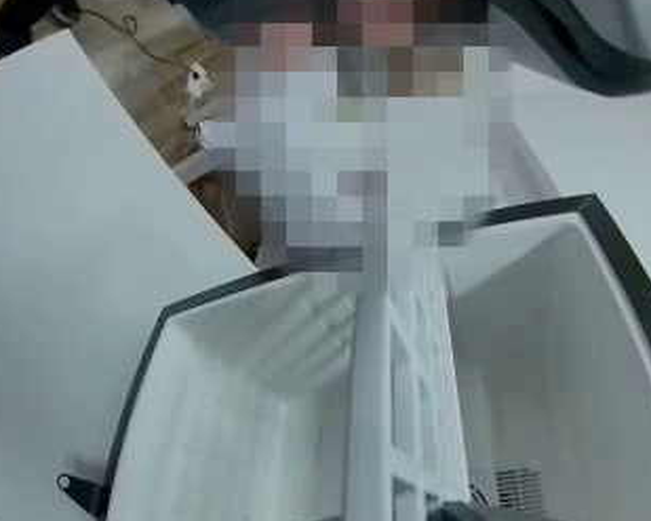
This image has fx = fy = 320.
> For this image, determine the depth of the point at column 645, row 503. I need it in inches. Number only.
3.3
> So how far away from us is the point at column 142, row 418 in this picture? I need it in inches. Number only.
11.8
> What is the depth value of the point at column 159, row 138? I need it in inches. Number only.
69.7
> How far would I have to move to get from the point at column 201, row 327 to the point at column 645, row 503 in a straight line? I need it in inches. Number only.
17.0
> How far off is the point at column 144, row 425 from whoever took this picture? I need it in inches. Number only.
11.8
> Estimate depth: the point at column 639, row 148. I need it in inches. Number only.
37.4
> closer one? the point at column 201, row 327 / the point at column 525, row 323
point at column 525, row 323
